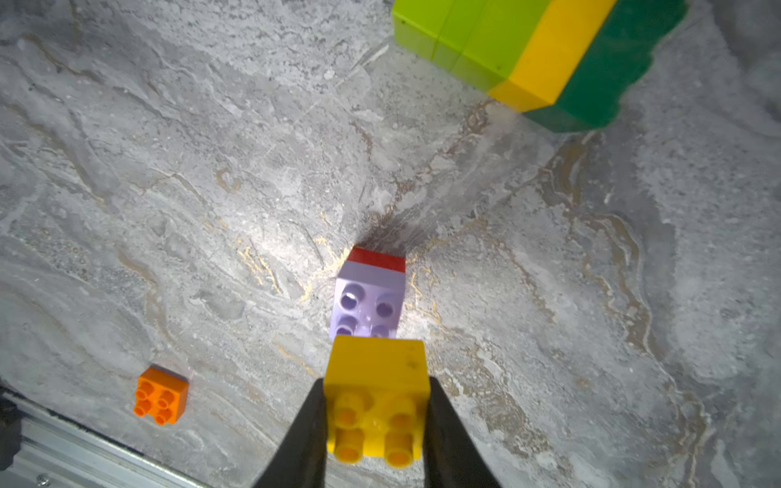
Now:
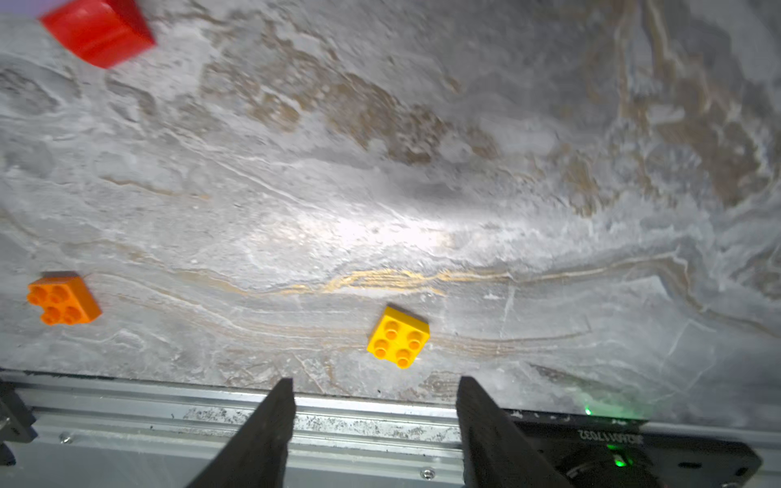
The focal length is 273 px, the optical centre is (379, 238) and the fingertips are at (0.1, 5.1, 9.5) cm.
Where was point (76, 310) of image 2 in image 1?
[170, 412]
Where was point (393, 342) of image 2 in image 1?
out of view
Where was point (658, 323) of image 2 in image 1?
out of view
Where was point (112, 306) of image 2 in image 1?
[198, 413]
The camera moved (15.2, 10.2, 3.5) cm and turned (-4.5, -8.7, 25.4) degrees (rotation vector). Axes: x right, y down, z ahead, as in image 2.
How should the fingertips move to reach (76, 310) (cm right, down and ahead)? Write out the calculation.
In image 1: (170, 412)
Lens distortion: small
Without the rotation = (170, 412) rotated by (4.5, 8.7, -25.4) degrees = (312, 427)
Shift in x = 312 - 76 = 236 px
Pixels from centre = 312 - 379 = -67 px
Depth = (focal length * move right - pixels from centre * move ahead) / shift = (273 * 15.2 - (-67) * 3.5) / 236 = (4149.6 - (-234.5)) / 236 = 4384.1 / 236 = 18.6 cm
Right of the camera: about -20.7 cm
Down from the camera: about 4.6 cm
Offset = (right, down, depth) - fingertips = (-20.7, 4.6, 18.6) - (0.1, 5.1, 9.5) = (-20.8, -0.5, 9.1) cm
Between the fingers? no
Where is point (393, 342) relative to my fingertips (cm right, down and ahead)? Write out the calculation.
In image 1: out of view, so can't triangulate
Estimated depth: about 17.8 cm
Right of the camera: about 1.0 cm
Down from the camera: about 6.3 cm
Offset = (right, down, depth) - fingertips = (1.0, 6.3, 17.8) - (0.1, 5.1, 9.5) = (0.9, 1.2, 8.3) cm
Between the fingers? no
